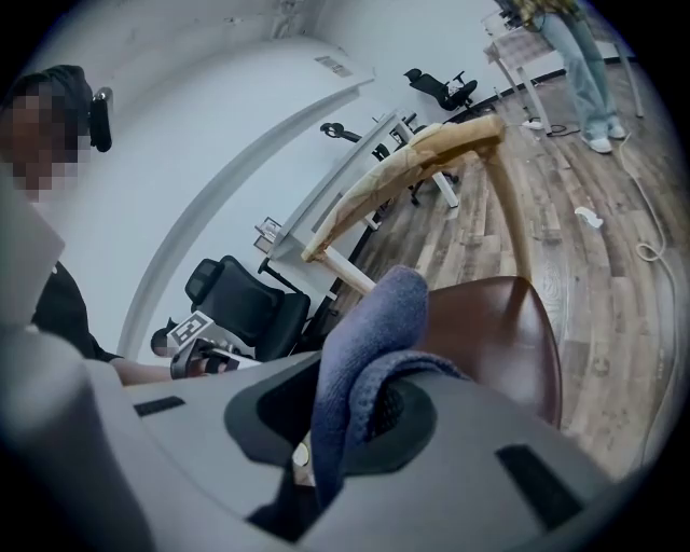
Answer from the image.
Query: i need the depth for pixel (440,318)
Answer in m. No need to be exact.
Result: Estimated at 0.28m.
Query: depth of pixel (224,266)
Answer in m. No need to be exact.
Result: Close to 1.08m.
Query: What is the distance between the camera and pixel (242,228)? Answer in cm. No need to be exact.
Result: Looks like 122cm.
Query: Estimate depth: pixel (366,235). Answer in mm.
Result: The camera is 1772mm from pixel (366,235).
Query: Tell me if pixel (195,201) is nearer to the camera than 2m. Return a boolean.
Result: True
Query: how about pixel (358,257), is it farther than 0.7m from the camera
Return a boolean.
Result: True
